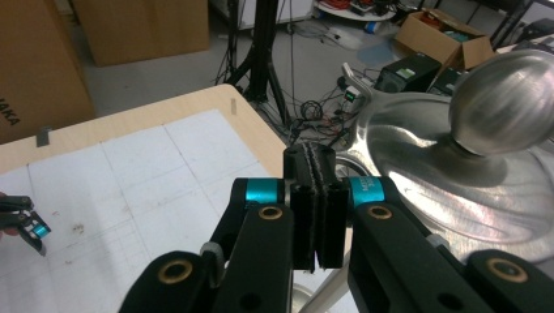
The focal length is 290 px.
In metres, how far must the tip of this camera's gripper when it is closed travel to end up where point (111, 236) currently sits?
0.46

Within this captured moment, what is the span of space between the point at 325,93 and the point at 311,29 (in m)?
0.91

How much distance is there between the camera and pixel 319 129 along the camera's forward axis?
1628mm

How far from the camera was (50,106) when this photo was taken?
126.0 cm

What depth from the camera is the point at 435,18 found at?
229.8 cm

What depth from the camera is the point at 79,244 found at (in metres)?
0.44

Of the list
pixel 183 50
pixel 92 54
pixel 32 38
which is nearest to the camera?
pixel 32 38

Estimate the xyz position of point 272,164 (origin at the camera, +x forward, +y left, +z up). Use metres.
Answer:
(0.618, 0.011, -0.020)

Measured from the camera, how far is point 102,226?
46.5cm

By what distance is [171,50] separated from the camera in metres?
1.89

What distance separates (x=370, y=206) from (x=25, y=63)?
1483 millimetres

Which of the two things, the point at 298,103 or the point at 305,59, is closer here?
the point at 298,103

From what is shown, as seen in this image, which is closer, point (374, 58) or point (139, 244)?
point (139, 244)

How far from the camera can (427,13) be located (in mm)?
2336

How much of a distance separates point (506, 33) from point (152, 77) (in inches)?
107.40

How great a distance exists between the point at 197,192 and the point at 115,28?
1.55m

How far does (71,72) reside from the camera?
1217 mm

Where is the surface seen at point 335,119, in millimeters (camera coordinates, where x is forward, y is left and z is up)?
(1687, -343, 218)

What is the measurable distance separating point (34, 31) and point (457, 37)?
2549mm

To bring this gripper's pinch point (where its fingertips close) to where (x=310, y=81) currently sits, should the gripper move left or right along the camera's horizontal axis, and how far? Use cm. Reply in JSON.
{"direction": "right", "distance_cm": 21.9}

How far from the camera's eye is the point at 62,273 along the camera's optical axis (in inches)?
16.21

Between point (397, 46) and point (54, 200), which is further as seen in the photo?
point (397, 46)

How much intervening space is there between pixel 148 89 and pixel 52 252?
139.7cm

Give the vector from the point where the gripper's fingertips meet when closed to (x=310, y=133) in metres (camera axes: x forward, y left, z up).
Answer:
(1.495, -0.177, 0.133)

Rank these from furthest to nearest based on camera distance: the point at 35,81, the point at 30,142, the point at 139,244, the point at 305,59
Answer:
the point at 305,59, the point at 35,81, the point at 30,142, the point at 139,244

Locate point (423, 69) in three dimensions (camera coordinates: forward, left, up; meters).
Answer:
(1.561, -0.810, 0.478)

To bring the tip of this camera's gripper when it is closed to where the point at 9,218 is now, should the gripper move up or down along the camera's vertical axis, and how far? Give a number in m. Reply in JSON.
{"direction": "down", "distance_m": 0.065}
